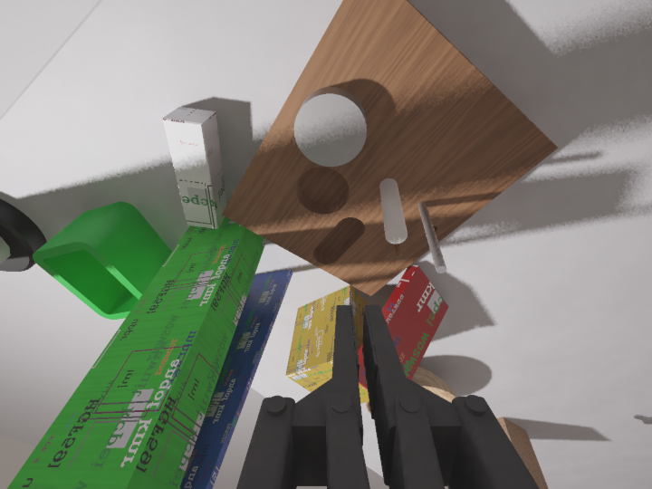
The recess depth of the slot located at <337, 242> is 0.014 m.
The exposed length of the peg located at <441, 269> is 0.065 m.
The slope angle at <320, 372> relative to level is 0°.
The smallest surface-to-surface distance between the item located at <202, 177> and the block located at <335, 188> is 0.009 m.
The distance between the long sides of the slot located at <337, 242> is 0.021 m.
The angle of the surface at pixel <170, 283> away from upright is 0°.
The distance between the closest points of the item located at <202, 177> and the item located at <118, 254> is 0.057 m.
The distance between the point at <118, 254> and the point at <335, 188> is 0.187 m.
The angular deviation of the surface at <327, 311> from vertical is 0°.
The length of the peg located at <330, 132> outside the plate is 0.015 m.
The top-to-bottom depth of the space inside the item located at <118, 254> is 0.049 m.
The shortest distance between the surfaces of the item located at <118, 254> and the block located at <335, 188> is 0.098 m.
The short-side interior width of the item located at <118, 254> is 0.048 m.
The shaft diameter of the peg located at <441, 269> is 0.006 m.
